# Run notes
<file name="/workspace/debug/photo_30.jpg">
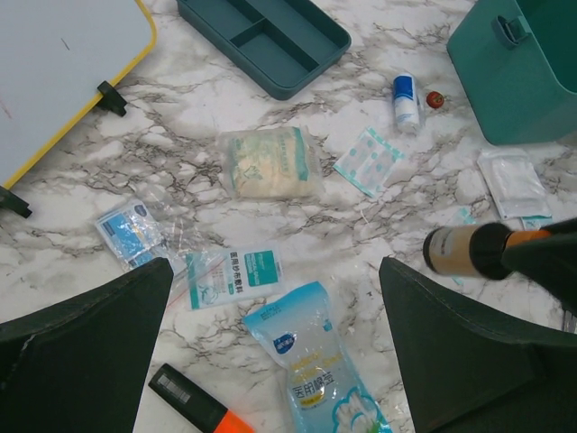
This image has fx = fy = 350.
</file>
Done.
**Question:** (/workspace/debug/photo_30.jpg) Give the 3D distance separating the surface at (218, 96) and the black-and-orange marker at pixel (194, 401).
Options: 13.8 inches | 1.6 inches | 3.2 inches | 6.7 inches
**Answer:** 13.8 inches

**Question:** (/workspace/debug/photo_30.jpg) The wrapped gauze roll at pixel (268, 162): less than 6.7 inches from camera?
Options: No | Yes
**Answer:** No

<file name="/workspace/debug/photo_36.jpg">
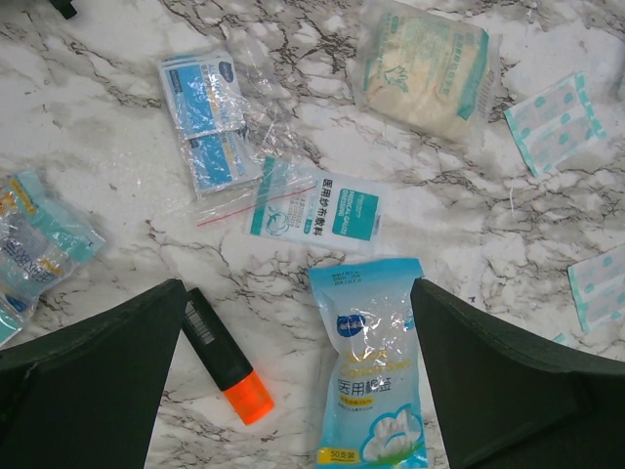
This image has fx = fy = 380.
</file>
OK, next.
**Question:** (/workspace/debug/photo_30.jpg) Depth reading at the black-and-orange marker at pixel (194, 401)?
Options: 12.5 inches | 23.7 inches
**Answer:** 12.5 inches

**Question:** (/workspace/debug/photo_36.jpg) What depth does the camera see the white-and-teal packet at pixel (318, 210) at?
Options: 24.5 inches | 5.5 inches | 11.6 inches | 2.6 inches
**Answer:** 11.6 inches

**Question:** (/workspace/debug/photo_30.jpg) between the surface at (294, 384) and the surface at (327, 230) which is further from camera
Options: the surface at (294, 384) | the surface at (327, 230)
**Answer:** the surface at (327, 230)

